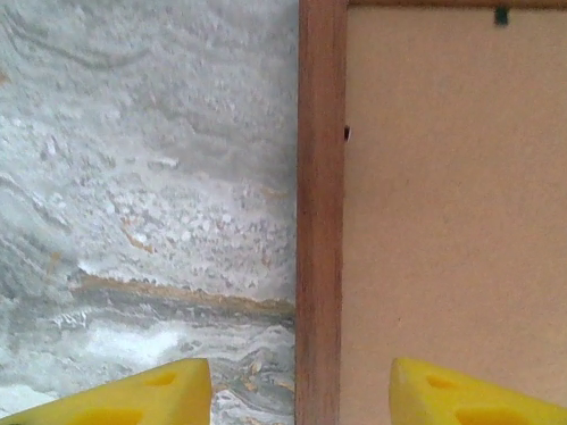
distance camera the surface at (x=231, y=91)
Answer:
Close to 157 mm.
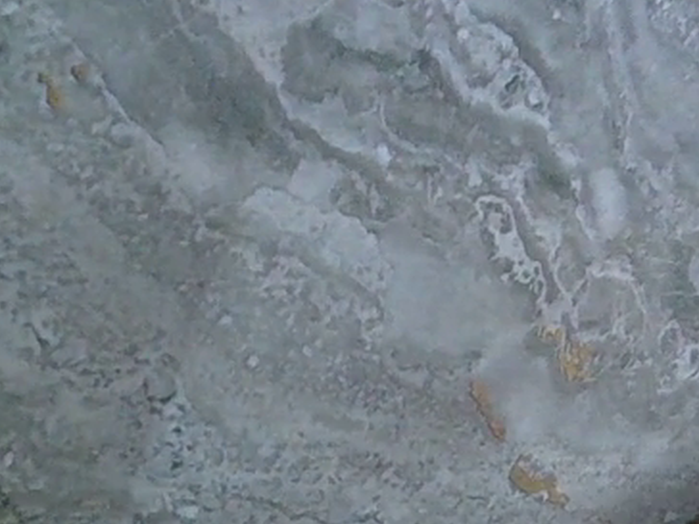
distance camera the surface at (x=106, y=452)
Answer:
Close to 95 mm.
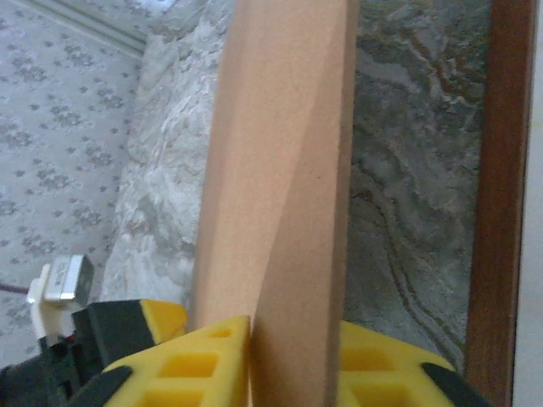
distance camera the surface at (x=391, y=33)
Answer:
Close to 204 mm.
